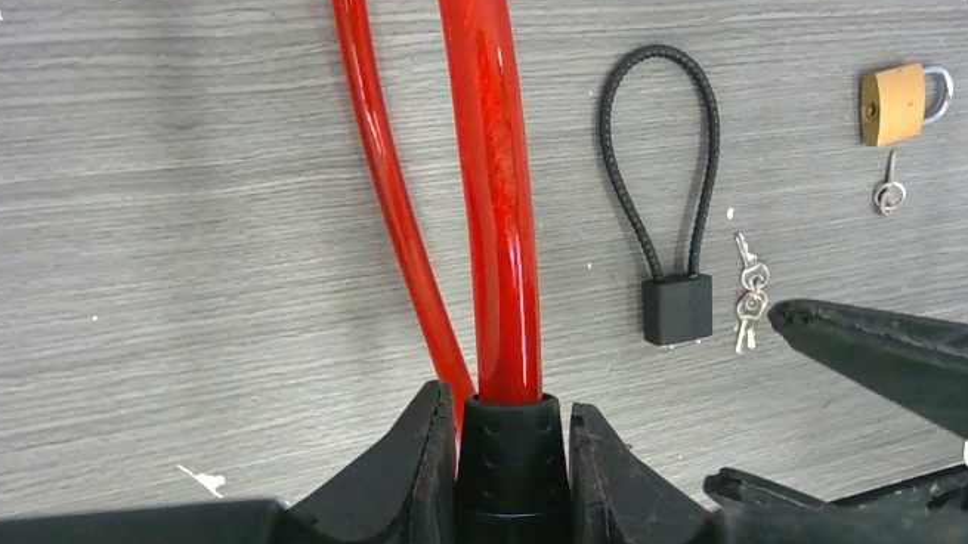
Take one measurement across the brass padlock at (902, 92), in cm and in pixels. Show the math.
Actual size ~ 3.5 cm
Endpoints: (897, 68), (913, 134)
Size in the image = sqrt((913 - 897)**2 + (134 - 68)**2) = 68 px
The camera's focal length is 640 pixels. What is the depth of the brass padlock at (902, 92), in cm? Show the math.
Distance from the camera = focal length * actual size / size in the image = 640 * 3.5 / 68 = 32.9 cm
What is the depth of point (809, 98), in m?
0.323
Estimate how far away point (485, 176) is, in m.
0.116
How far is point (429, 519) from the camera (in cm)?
8.5
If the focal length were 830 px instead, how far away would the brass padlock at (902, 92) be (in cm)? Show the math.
Distance from the camera = focal length * actual size / size in the image = 830 * 3.5 / 68 = 42.7 cm
